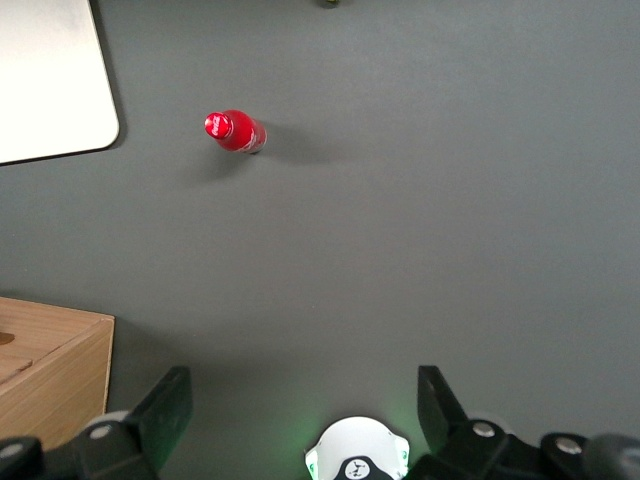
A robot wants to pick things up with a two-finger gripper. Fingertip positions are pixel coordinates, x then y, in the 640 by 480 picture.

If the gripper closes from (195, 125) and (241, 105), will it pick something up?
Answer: Yes

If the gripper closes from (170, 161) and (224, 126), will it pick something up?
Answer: No

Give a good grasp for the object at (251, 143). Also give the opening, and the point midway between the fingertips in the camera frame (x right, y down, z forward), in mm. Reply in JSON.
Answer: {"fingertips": [[203, 148], [250, 112]], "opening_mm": 70, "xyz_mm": [-113, -127, 445]}

